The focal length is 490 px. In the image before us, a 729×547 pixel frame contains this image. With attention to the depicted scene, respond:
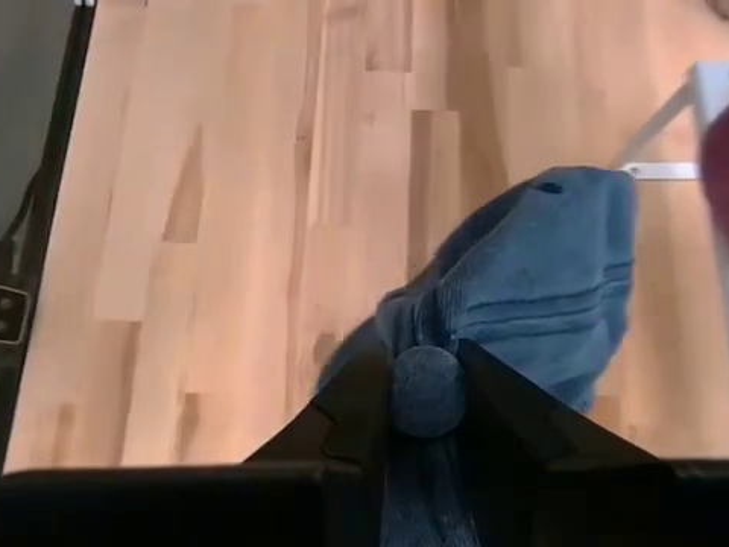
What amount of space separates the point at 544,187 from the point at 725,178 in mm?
198

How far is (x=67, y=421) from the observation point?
402 mm

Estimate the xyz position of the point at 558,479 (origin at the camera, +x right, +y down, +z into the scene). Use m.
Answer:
(0.021, 0.023, 0.053)

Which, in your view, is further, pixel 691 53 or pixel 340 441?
pixel 691 53

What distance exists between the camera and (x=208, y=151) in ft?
1.49

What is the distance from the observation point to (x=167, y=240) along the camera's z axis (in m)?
0.43

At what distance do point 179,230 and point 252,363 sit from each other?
13.6cm

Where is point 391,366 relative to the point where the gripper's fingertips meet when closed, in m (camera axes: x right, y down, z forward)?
(-0.008, -0.001, -0.018)

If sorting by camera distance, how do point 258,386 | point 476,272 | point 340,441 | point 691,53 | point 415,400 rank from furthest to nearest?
point 691,53 > point 258,386 > point 476,272 > point 415,400 > point 340,441

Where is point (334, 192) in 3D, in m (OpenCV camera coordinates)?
(-0.026, -0.072, 0.437)

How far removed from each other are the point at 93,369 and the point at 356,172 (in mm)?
278

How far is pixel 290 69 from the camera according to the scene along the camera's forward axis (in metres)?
0.47

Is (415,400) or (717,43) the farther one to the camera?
(717,43)

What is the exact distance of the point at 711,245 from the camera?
0.41 metres

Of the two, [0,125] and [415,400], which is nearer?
[415,400]

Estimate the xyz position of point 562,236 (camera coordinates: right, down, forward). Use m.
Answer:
(0.051, -0.010, 0.124)

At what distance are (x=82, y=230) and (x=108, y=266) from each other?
4.4 centimetres

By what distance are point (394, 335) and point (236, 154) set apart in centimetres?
38.4

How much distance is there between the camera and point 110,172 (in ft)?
1.49

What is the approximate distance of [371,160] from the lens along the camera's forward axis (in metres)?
0.44

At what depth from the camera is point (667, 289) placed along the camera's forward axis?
401 mm

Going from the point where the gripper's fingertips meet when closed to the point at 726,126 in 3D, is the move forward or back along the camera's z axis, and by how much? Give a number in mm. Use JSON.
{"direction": "forward", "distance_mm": 161}

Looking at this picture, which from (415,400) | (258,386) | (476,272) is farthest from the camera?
(258,386)

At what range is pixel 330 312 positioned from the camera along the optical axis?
0.41 m

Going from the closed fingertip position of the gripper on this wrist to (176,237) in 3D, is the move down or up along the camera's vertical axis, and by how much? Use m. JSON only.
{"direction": "up", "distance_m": 0.050}

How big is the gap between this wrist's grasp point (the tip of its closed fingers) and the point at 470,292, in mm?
19
